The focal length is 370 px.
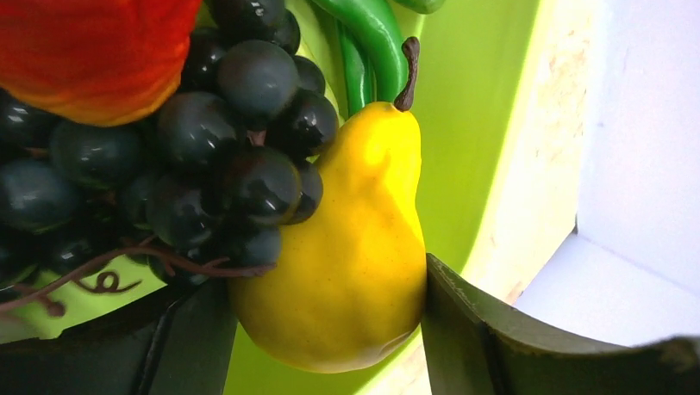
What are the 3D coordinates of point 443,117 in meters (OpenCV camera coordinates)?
(0.038, -0.032, 0.151)

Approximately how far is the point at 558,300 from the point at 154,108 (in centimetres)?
64.8

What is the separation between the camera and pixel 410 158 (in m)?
0.111

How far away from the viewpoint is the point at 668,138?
362mm

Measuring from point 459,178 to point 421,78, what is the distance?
4.4cm

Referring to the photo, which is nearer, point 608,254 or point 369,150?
point 369,150

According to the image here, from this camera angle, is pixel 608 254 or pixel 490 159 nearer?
pixel 490 159

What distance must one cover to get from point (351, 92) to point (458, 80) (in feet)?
0.139

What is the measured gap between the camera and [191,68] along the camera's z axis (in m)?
0.084

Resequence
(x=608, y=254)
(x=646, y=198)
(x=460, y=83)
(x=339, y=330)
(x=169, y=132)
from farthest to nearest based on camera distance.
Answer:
(x=608, y=254) > (x=646, y=198) > (x=460, y=83) > (x=339, y=330) > (x=169, y=132)

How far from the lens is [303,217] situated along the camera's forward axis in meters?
0.098

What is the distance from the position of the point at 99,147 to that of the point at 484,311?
8.8 cm

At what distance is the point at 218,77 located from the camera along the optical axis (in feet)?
0.275

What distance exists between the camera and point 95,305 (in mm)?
141

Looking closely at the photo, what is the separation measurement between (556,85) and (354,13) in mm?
263

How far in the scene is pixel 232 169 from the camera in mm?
79

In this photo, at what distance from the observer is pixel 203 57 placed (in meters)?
0.084

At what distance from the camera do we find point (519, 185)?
359 millimetres

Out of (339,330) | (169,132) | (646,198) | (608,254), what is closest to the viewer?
(169,132)

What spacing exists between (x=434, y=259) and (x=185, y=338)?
7.8cm

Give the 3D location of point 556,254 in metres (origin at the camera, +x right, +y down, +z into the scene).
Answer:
(0.344, 0.095, 0.616)

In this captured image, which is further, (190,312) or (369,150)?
(369,150)

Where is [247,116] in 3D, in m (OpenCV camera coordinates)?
(-0.023, -0.018, 0.084)
